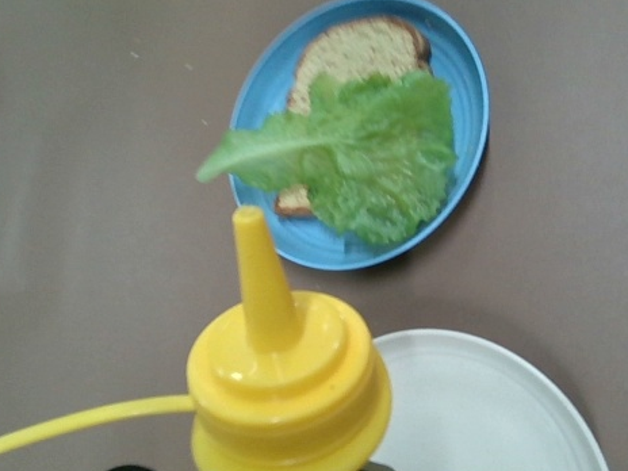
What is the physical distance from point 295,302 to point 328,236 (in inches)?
10.31

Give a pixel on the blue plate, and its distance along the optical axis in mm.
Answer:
[459, 60], 343 mm

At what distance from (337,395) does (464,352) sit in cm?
22.5

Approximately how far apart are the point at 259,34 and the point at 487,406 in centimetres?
34.6

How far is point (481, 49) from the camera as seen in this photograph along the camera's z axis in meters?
0.354

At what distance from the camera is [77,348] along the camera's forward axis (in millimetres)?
492

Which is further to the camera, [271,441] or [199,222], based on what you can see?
[199,222]

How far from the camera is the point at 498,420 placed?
11.67 inches

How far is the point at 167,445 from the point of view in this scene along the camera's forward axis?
1.390ft

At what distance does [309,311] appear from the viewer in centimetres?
11.0

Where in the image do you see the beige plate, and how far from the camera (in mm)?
(500, 439), 295 mm

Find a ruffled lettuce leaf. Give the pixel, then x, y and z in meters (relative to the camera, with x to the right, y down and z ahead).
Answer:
(351, 154), at (0.024, -0.052, 0.339)

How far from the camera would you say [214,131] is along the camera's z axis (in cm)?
45.9

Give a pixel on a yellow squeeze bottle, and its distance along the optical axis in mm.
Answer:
(284,386), 97 mm

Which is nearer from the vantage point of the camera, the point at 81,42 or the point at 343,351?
the point at 343,351

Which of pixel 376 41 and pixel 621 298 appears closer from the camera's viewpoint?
pixel 621 298

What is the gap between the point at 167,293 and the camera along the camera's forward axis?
453mm

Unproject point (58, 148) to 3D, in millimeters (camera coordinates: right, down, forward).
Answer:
(-260, -89, 558)

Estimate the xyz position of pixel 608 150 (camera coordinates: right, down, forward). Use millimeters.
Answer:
(177, -51, 303)

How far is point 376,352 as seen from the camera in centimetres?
11.3

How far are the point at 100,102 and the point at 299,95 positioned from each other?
25.0 cm
